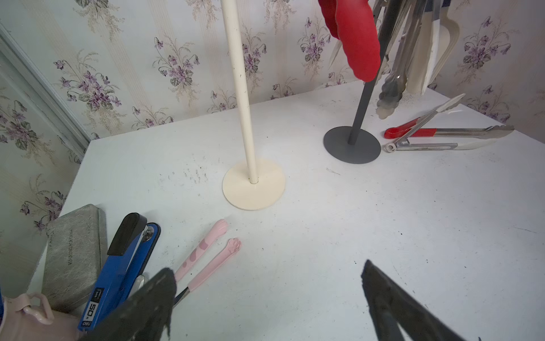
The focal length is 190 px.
(1) How far would my fingertips travel in a straight line to get to the blue stapler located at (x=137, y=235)?
Solution: About 308 mm
(2) After going 300 mm forward, am I still short of the grey textured case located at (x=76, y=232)? Reply YES or NO.
Solution: NO
(3) The gripper needs to line up with the grey textured case; what side-to-side move does that take?
Solution: Left by 328 mm
